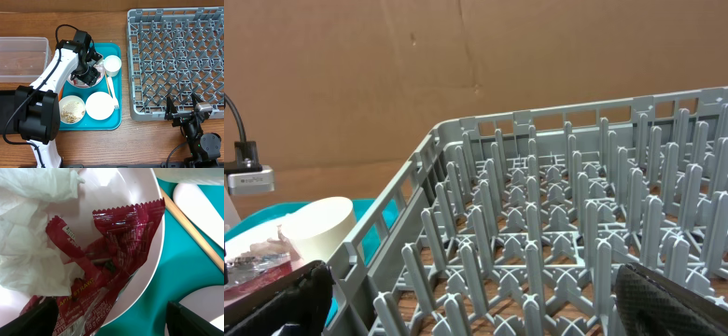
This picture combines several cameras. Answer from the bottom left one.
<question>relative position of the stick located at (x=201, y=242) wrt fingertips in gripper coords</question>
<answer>8.0 centimeters to the right; 2.1 centimeters up; 5.5 centimeters forward</answer>
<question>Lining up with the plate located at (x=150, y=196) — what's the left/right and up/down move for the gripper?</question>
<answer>2.7 centimeters to the right; 6.1 centimeters up</answer>
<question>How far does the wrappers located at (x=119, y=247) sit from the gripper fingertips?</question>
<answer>~3.8 centimeters</answer>
